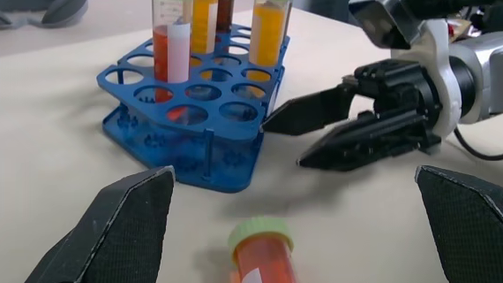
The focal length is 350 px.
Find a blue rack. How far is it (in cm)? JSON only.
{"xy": [204, 131], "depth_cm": 22.9}
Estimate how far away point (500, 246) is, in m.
0.07
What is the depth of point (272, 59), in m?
0.34
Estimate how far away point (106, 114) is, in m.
0.30
